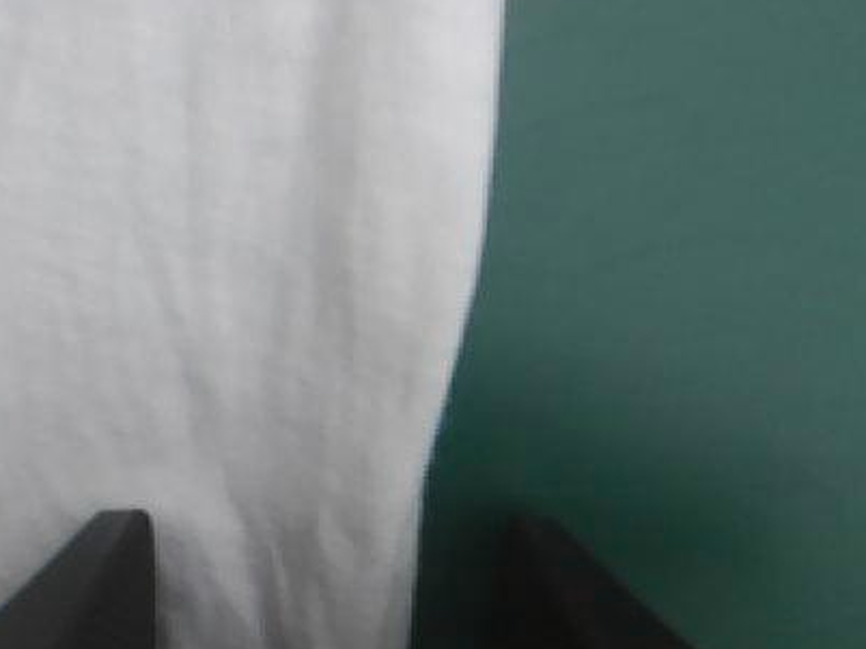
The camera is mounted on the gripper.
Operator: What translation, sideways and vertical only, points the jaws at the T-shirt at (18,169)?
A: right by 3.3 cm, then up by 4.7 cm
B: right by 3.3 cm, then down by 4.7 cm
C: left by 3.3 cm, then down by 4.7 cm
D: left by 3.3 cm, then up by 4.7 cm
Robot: D
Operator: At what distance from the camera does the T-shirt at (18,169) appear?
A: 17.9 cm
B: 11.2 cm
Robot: B
